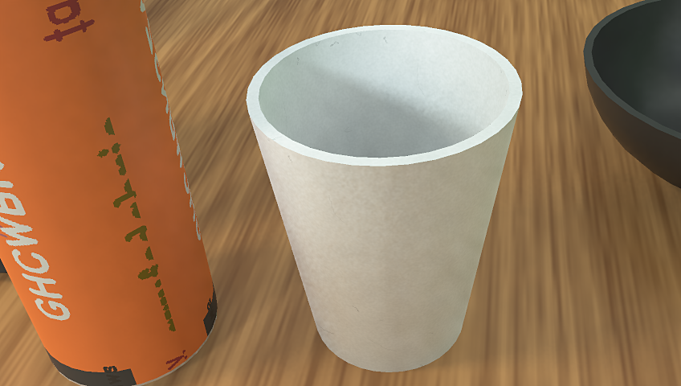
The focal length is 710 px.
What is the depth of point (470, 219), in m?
0.172
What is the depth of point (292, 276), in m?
0.242
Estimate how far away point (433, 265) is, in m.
0.176
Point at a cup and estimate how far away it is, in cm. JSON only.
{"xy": [392, 213], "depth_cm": 16.0}
